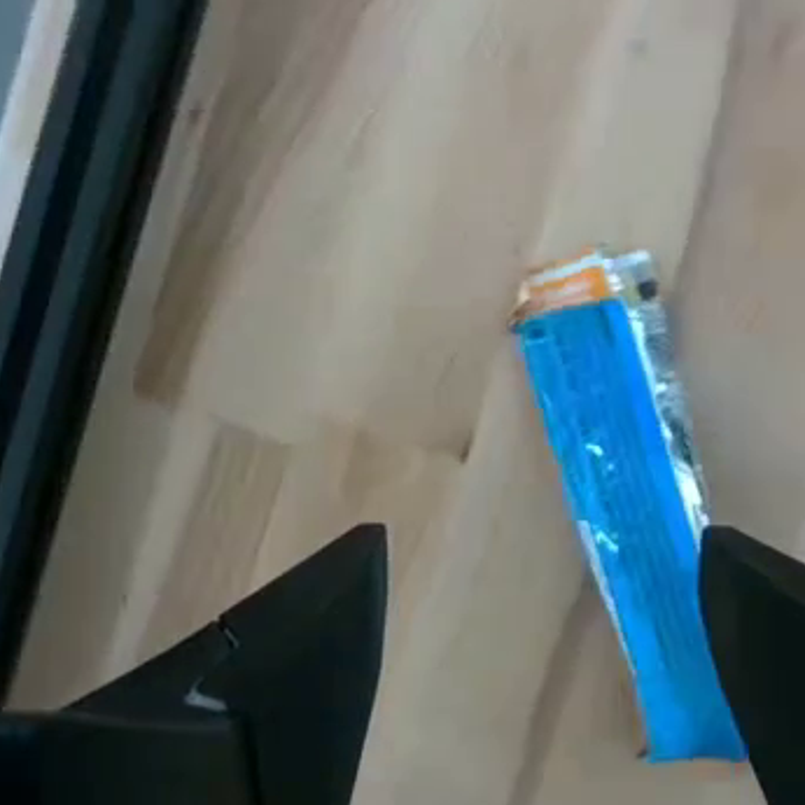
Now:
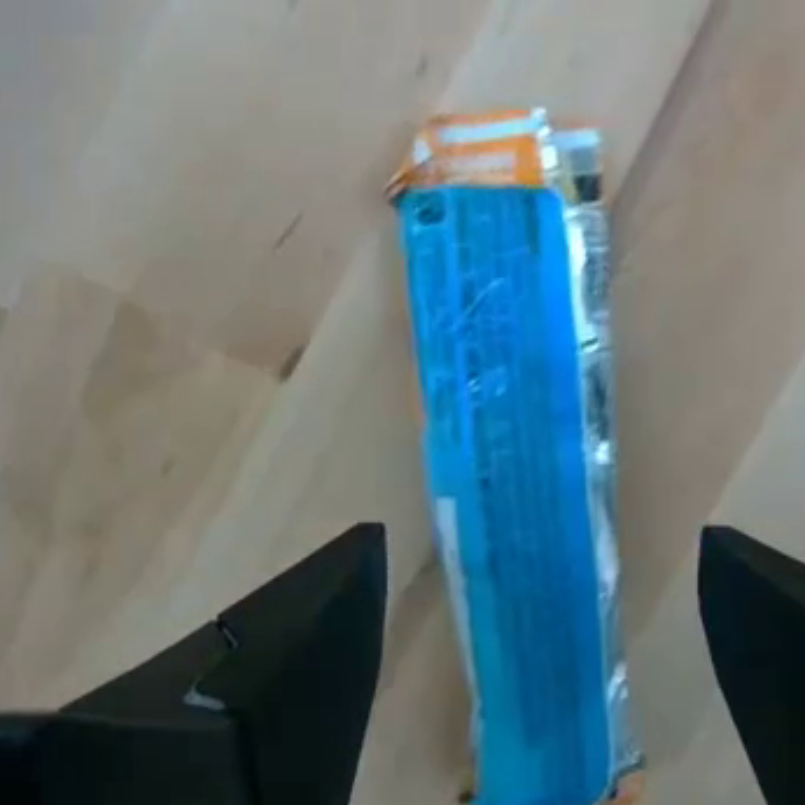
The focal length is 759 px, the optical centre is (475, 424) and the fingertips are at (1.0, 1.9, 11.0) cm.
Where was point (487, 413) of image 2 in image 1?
[599, 457]
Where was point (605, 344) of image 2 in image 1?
[674, 394]
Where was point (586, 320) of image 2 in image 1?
[657, 380]
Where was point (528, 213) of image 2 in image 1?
[601, 317]
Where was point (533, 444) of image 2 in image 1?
[634, 473]
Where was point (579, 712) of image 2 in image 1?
[712, 672]
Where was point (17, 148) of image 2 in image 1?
[288, 346]
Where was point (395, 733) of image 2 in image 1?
[584, 711]
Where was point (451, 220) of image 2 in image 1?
[550, 333]
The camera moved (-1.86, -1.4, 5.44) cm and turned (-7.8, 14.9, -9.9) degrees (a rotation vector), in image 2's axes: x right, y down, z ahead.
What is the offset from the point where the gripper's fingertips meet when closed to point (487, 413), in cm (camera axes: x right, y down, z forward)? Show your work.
In image 1: (599, 457)
Lens distortion: small
Corrected for the turn = (599, 457) rotated by (7.8, -14.9, 9.9) degrees = (403, 357)
Shift in x = 403 - 487 = -84 px
Pixels from centre = 403 - 475 = -72 px
Depth = (focal length · move right - pixels from centre · move ahead) / shift = (759 · (-1.86) - (-72) · 5.44) / (-84) = (-1411.74 - (-391.68)) / (-84) = -1020.06 / (-84) = 12.1 cm
Right of the camera = (x - centre x) · depth / focal length = (487 - 475) · 12.1 / 759 = 0.2 cm
Down from the camera = (y - centre y) · depth / focal length = (413 - 424) · 12.1 / 759 = -0.2 cm
From the fingertips = (right, down, depth) - fingertips = (0.2, -0.2, 12.1) - (1.0, 1.9, 11.0) = (-0.8, -2.1, 1.1) cm
Between the fingers? no
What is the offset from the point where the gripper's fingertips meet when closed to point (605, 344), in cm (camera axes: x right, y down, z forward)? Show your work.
In image 1: (674, 394)
Lens distortion: small
Corrected for the turn = (674, 394) rotated by (7.8, -14.9, 9.9) degrees = (485, 309)
Shift in x = 485 - 605 = -120 px
Pixels from centre = 485 - 475 = 10 px
Depth = (focal length · move right - pixels from centre · move ahead) / shift = (759 · (-1.86) - 10 · 5.44) / (-120) = (-1411.74 - 54.4) / (-120) = -1466.14 / (-120) = 12.2 cm
Right of the camera = (x - centre x) · depth / focal length = (605 - 475) · 12.2 / 759 = 2.1 cm
Down from the camera = (y - centre y) · depth / focal length = (344 - 424) · 12.2 / 759 = -1.3 cm
From the fingertips = (right, down, depth) - fingertips = (2.1, -1.3, 12.2) - (1.0, 1.9, 11.0) = (1.1, -3.2, 1.2) cm
Between the fingers? no
